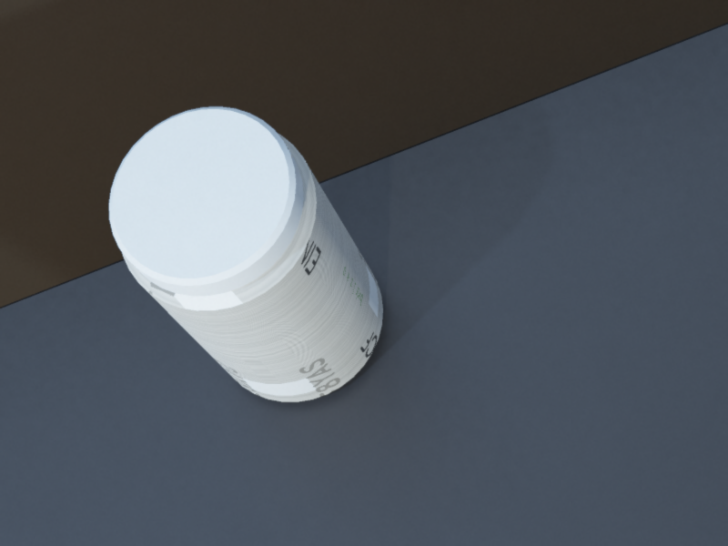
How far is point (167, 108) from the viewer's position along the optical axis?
1.23 meters

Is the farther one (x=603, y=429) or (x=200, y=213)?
(x=603, y=429)

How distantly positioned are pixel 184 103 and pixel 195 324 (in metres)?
0.65

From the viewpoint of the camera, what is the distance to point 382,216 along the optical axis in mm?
716

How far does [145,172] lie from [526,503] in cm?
21.4

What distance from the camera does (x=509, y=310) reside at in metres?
0.69

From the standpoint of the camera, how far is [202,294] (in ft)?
1.87

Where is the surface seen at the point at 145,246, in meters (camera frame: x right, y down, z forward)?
(-0.080, -0.010, 0.571)

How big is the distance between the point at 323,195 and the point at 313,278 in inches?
1.33

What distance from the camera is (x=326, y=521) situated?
66.9cm

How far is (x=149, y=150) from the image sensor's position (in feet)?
1.92

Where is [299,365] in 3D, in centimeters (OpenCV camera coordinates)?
(-2.7, 3.8, 64.5)

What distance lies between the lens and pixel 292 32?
1187mm

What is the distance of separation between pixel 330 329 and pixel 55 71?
1.882ft

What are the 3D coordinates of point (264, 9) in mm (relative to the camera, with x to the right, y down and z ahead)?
(-74, -195, 1151)

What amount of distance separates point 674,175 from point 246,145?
0.21m

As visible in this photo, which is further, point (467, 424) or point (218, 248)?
point (467, 424)

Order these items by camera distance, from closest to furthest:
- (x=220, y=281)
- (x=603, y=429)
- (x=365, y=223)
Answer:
1. (x=220, y=281)
2. (x=603, y=429)
3. (x=365, y=223)

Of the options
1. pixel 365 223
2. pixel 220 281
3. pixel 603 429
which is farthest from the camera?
pixel 365 223

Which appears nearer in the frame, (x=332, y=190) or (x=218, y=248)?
(x=218, y=248)

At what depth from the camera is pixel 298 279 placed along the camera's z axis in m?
0.59

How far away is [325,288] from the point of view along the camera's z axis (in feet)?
2.00

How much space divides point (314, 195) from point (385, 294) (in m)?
0.13
